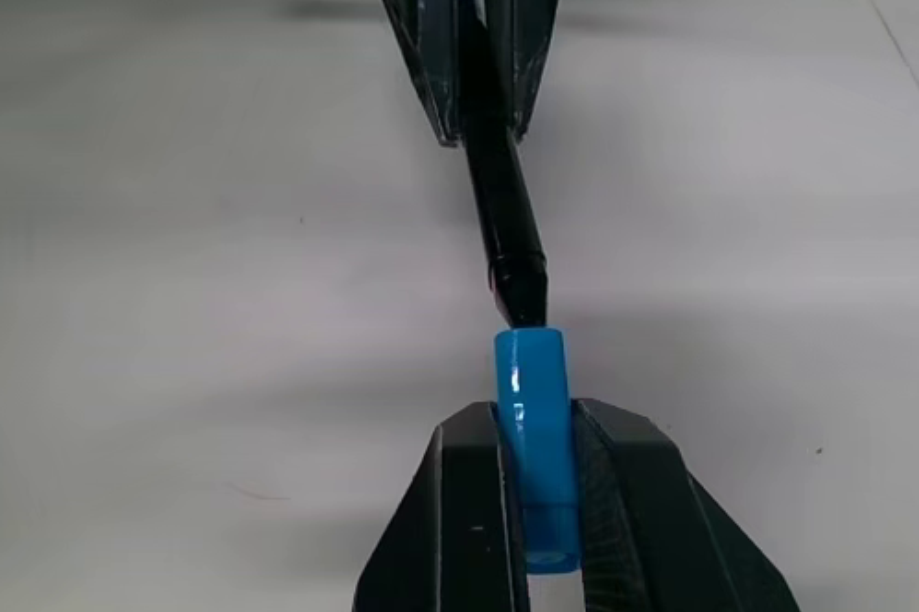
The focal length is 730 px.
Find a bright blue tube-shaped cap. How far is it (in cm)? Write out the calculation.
Pixel: (529, 445)
Opposite edges: (527, 329), (548, 574)
Apparent size = √((548 - 527)² + (574 - 329)²) = 246 px
Real size ≈ 3.3 cm
Depth = focal length · real size / apparent size = 730 · 3.3 / 246 = 9.8 cm
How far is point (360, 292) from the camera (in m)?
0.21
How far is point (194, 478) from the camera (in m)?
0.17
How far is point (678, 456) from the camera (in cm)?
7.5
